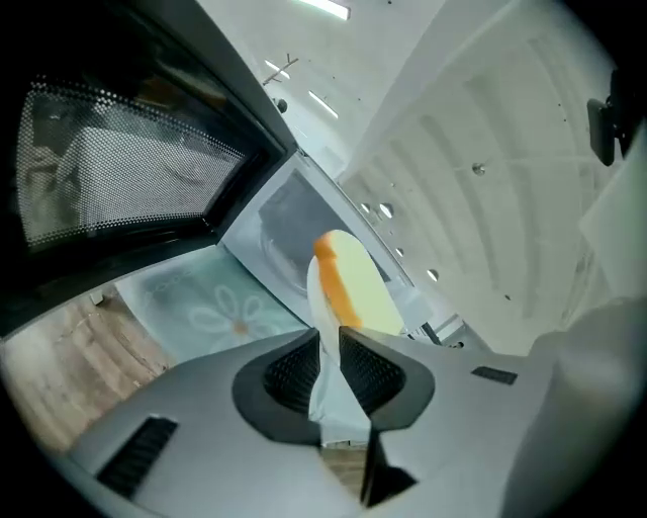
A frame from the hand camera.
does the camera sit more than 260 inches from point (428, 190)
nope

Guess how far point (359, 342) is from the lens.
8.2 centimetres

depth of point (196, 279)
20.1 centimetres

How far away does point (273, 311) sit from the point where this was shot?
29.9 centimetres

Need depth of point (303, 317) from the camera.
32.8 centimetres

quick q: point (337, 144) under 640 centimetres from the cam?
yep

